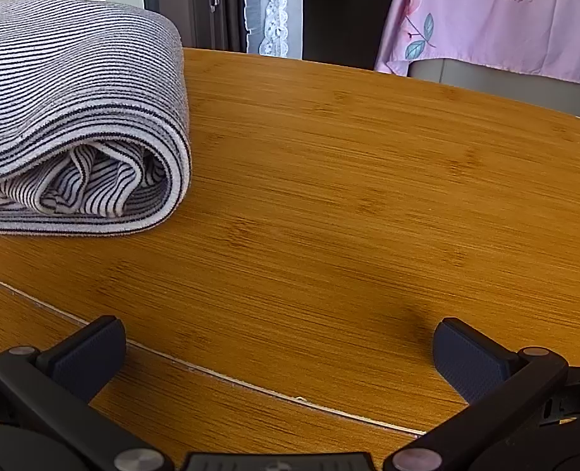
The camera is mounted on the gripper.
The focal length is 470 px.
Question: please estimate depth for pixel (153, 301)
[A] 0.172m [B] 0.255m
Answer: A

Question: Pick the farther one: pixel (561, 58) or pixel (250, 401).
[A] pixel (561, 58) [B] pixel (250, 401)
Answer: A

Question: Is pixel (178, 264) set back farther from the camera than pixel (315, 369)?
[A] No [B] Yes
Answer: B

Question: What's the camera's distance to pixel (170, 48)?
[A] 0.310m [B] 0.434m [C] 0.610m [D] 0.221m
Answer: D

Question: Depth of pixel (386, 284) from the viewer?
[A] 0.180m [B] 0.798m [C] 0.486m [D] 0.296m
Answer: A

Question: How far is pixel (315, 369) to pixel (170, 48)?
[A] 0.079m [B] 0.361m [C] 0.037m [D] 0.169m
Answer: D

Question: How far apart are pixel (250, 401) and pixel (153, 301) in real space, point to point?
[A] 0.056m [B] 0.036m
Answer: A

